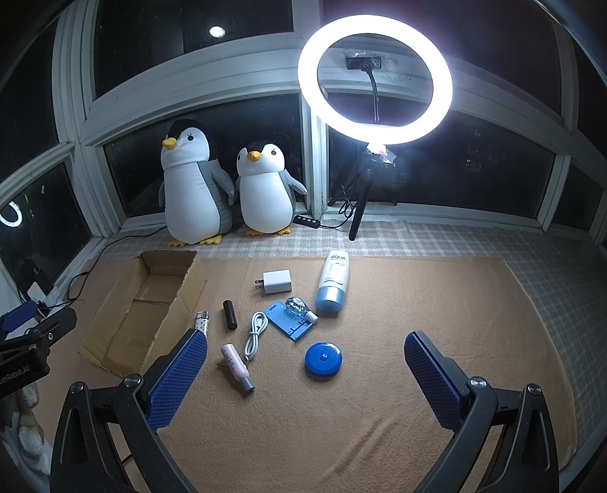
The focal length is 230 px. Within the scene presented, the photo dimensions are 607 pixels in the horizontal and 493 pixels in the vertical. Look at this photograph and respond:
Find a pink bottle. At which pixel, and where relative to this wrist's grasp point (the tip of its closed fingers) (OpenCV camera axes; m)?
[237, 366], offset (-0.090, 0.099, 0.149)

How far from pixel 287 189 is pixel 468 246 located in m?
0.465

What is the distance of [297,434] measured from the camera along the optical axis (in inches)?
8.91

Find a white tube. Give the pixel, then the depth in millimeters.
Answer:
(333, 280), 383 millimeters

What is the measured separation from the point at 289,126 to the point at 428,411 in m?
0.610

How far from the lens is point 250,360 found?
308mm

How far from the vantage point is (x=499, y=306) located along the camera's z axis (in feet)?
1.102

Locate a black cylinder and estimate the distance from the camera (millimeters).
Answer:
(229, 314), 354 millimeters

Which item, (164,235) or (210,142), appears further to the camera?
(164,235)

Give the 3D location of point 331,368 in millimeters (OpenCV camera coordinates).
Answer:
(34, 137, 281)

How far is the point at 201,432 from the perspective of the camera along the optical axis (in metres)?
0.220

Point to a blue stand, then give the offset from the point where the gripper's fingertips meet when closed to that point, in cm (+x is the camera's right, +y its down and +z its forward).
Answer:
[290, 320], offset (-2.3, 5.2, 22.5)

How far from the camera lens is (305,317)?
13.84 inches

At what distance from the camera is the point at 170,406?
0.222ft

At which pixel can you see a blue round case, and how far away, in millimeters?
(323, 358), 293 millimeters

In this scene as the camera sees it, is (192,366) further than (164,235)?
No

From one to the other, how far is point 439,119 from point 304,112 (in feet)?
0.920

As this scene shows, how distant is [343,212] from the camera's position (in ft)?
1.801

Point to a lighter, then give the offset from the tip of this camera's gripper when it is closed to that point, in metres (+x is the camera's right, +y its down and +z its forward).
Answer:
(202, 319), offset (-0.170, 0.056, 0.222)

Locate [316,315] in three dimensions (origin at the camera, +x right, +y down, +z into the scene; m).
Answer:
(0.019, 0.083, 0.365)

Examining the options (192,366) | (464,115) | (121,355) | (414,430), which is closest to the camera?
(192,366)

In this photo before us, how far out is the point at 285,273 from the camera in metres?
0.409

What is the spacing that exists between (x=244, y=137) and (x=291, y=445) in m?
0.613
